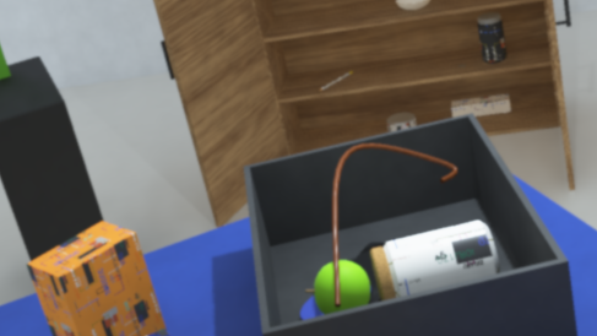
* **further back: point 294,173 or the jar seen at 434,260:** point 294,173
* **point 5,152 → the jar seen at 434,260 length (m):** 1.53
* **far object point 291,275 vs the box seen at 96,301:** point 291,275
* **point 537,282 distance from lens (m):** 1.07
